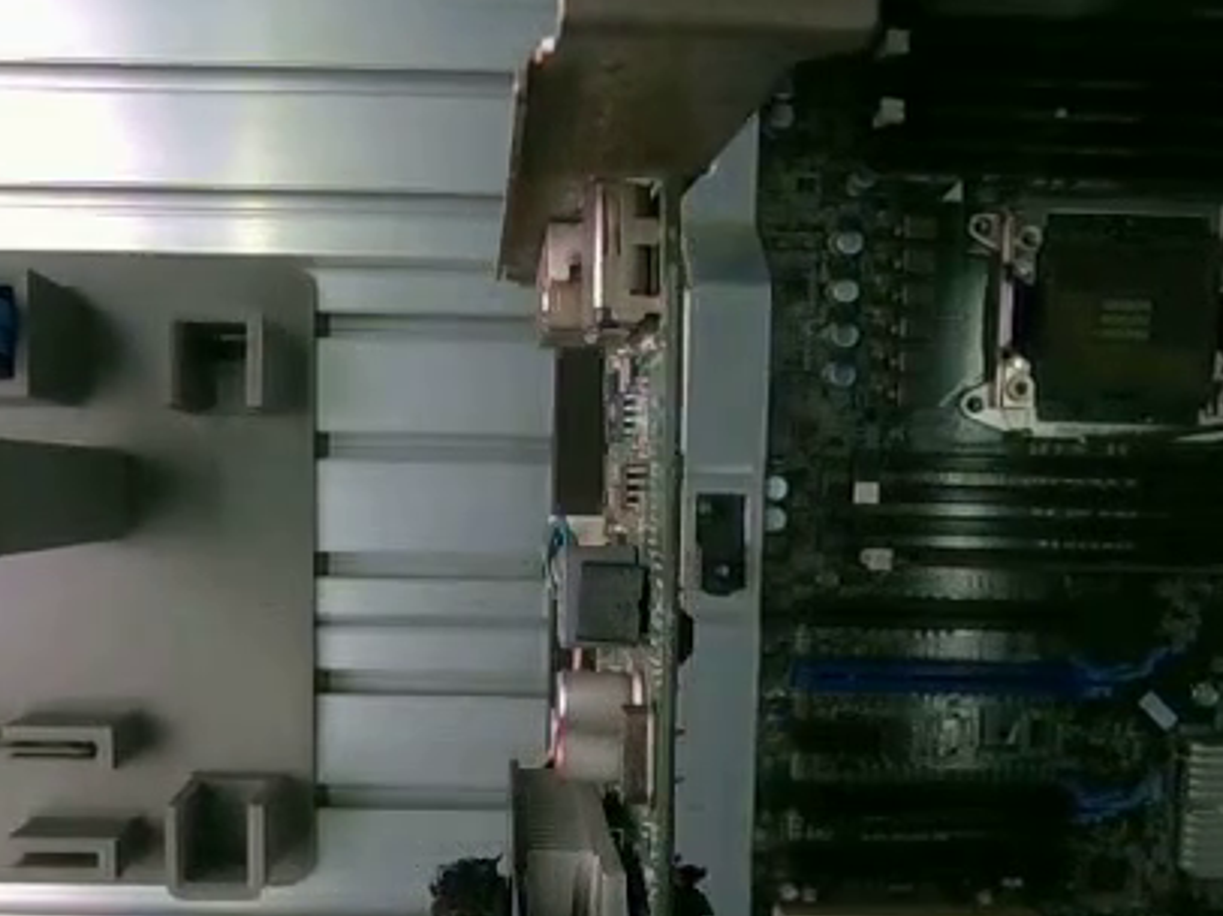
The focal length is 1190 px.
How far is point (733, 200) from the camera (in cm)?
24.1
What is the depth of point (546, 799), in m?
0.144
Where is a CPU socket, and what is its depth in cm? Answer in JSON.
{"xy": [1119, 317], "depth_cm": 37.5}
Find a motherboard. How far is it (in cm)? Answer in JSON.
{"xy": [1119, 558], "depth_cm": 38.1}
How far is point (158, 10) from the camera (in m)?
0.386
